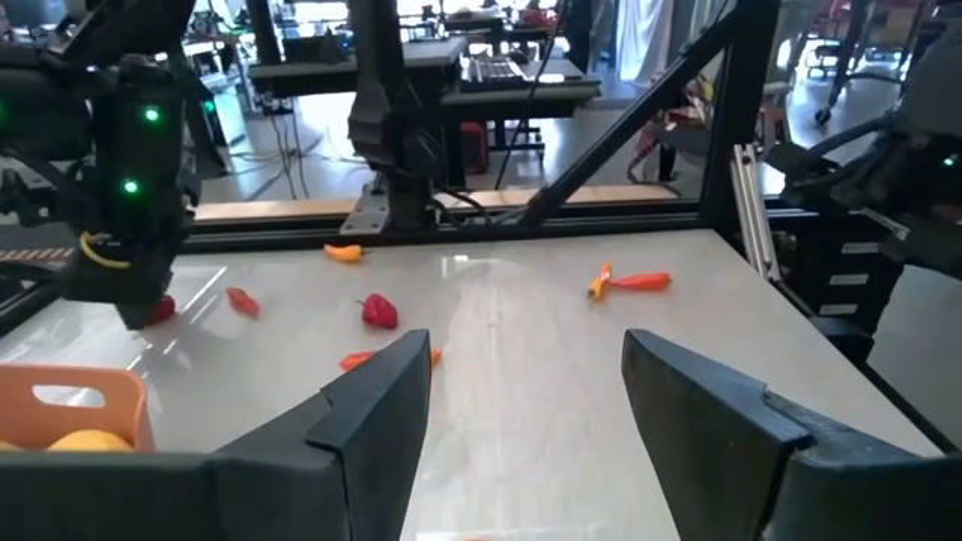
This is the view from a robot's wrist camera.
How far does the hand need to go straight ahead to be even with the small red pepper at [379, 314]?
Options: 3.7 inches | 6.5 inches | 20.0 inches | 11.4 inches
11.4 inches
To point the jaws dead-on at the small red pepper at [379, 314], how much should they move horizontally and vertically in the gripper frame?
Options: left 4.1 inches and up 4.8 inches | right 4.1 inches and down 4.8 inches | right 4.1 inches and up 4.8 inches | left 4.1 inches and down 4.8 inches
left 4.1 inches and down 4.8 inches
